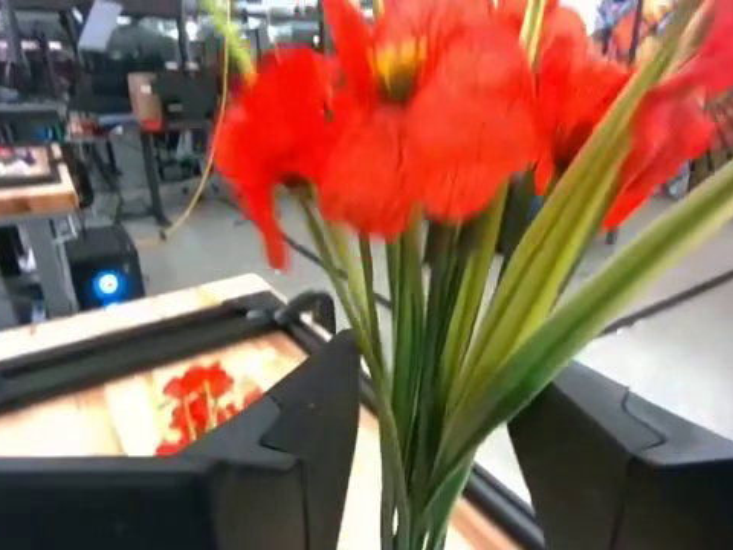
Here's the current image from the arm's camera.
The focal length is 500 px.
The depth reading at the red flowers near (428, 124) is 0.076 m.
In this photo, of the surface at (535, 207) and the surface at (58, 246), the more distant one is the surface at (58, 246).
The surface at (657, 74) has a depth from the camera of 0.073 m.
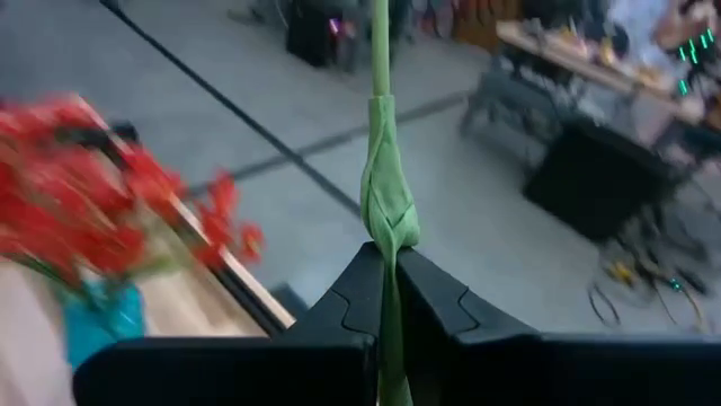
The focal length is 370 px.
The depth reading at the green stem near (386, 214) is 0.101 m.
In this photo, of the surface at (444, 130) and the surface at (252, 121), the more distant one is the surface at (444, 130).
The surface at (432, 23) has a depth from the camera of 4.706 m.
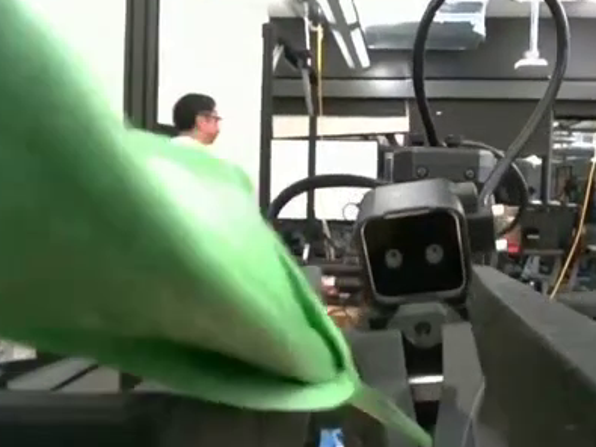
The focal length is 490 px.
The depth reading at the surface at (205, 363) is 0.066 m.
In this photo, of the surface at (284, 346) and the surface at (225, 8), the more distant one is the surface at (225, 8).
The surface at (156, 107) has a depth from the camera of 0.699 m.
